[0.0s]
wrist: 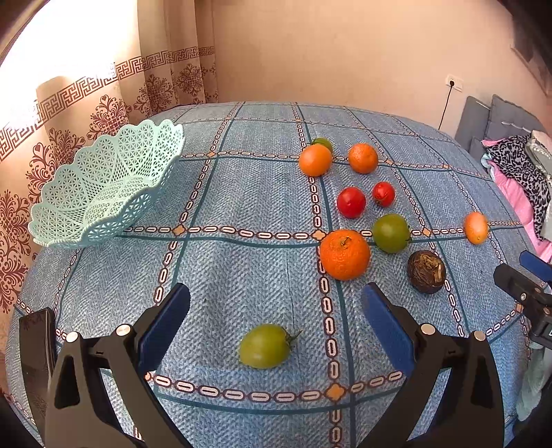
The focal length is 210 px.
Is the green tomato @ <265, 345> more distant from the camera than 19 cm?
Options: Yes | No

No

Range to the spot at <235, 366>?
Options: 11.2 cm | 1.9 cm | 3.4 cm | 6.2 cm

11.2 cm

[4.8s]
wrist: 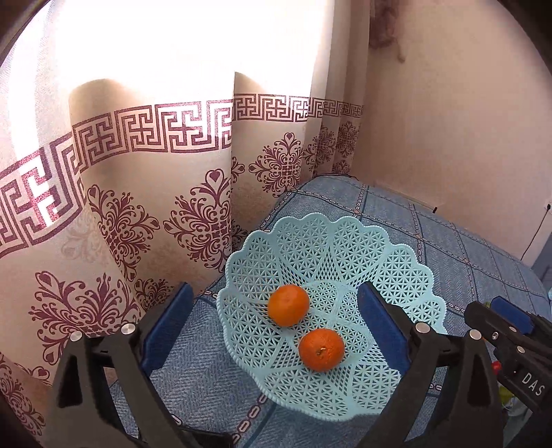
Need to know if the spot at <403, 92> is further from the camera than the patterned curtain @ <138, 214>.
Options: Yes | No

Yes

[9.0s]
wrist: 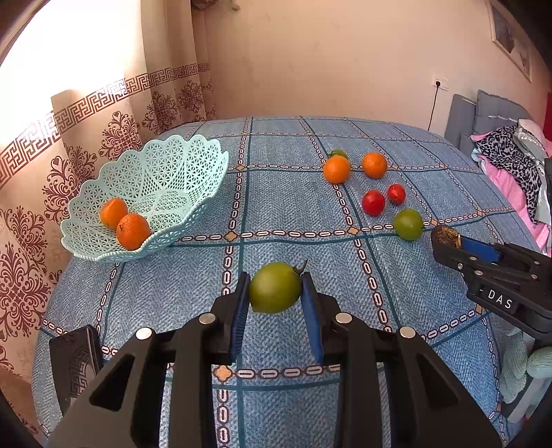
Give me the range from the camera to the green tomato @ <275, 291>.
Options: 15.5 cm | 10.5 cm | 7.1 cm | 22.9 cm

10.5 cm

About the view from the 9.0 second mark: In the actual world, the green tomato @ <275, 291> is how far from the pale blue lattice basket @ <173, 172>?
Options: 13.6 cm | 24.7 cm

24.7 cm

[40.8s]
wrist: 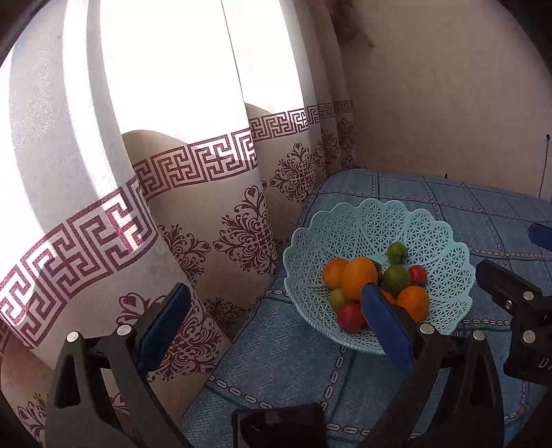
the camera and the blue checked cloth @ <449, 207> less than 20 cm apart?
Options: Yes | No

No

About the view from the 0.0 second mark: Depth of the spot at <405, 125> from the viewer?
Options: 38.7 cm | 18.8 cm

38.7 cm

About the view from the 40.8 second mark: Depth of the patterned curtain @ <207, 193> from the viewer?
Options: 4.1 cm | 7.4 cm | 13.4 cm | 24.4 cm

24.4 cm

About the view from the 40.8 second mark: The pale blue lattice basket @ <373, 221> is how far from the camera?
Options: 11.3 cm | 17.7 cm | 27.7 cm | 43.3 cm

27.7 cm

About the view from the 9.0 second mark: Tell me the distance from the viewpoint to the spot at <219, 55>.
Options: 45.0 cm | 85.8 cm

85.8 cm

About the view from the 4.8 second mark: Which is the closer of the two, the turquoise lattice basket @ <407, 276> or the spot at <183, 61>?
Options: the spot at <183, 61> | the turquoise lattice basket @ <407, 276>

the spot at <183, 61>

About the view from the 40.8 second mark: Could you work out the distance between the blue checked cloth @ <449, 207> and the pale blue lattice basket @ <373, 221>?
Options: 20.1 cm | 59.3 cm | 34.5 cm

20.1 cm

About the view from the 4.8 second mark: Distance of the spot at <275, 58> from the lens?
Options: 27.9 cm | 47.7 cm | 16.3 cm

27.9 cm

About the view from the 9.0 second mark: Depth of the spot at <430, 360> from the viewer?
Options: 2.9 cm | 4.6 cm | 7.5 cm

4.6 cm

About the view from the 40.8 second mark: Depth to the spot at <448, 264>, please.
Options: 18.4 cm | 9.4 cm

18.4 cm

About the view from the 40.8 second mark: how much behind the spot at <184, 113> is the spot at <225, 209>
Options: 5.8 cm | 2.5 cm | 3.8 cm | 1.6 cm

5.8 cm

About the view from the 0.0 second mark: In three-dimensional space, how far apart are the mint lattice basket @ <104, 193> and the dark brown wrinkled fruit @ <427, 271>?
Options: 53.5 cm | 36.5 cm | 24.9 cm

36.5 cm

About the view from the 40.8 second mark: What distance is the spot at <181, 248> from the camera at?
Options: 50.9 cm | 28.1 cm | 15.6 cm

28.1 cm

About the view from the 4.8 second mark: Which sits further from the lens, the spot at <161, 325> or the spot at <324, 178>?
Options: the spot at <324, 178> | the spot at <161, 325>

the spot at <324, 178>

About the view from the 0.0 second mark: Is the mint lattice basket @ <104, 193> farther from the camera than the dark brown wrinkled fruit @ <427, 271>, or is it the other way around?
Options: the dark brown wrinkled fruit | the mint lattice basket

the mint lattice basket

